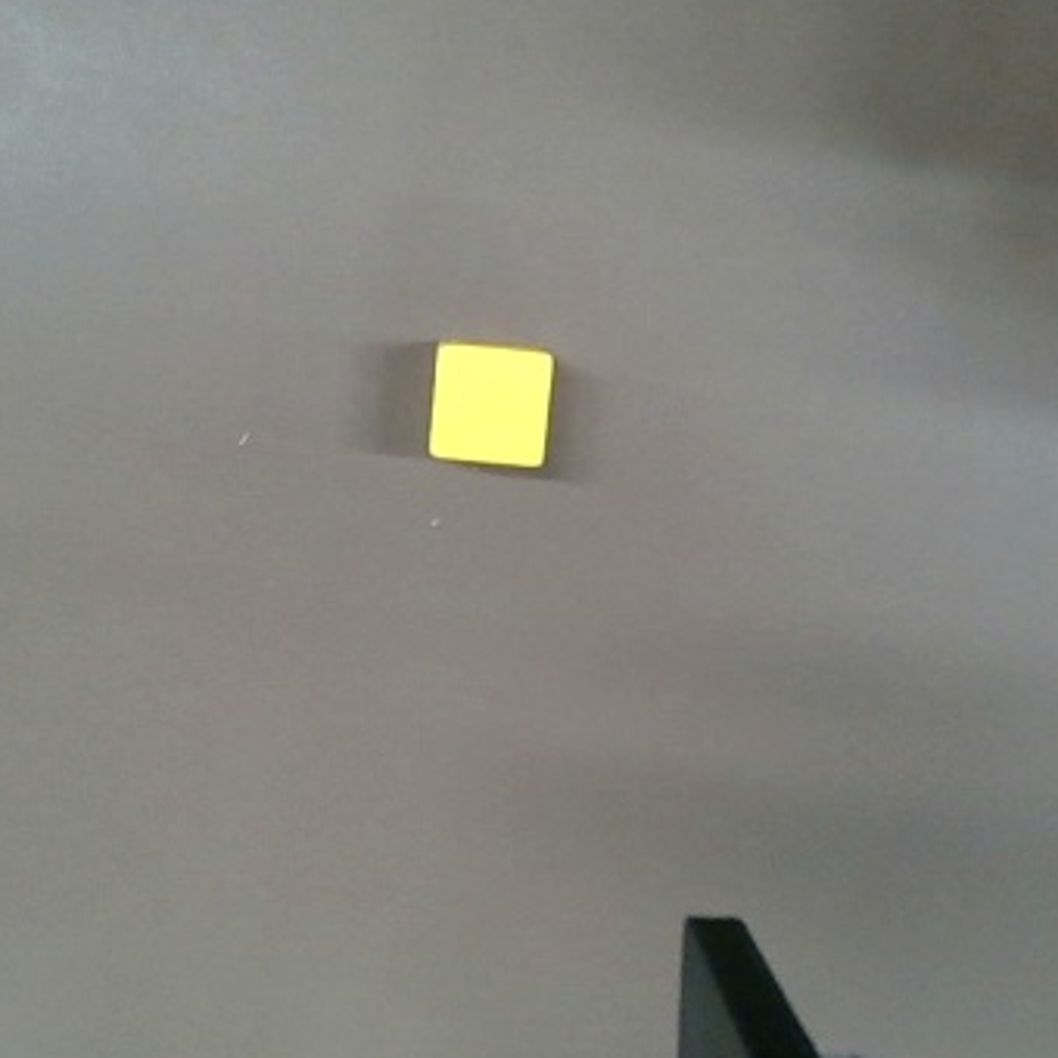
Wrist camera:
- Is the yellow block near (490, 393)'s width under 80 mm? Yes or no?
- Yes.
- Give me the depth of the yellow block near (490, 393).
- 520 mm.
